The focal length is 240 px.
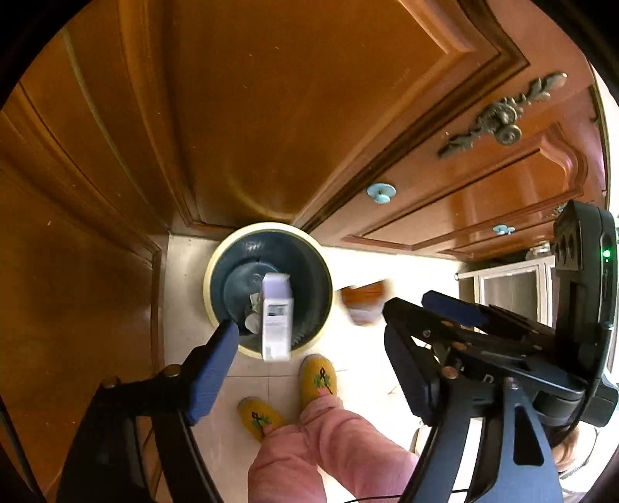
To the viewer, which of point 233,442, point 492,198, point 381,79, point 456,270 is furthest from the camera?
point 456,270

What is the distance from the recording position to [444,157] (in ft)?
0.64

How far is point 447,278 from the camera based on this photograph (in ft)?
2.88

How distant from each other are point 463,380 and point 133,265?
429 mm

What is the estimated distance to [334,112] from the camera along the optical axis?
17.1 cm

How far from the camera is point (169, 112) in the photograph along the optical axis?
158 mm

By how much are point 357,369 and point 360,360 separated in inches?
1.25

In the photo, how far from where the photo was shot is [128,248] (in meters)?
0.29

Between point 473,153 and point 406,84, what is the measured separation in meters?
0.14

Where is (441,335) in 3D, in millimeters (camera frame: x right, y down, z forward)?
(72, 39, 110)

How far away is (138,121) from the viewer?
0.16 m

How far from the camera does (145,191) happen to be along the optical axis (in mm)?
303

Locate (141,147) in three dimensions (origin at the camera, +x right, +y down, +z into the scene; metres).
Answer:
(-0.187, -0.129, 0.198)

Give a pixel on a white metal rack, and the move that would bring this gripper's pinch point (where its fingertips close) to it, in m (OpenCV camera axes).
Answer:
(511, 290), offset (0.792, 0.076, 0.545)

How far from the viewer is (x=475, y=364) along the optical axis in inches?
2.98

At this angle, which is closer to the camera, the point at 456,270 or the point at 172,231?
the point at 172,231

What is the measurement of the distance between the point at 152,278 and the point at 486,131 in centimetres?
56.5

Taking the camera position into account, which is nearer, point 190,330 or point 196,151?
point 196,151
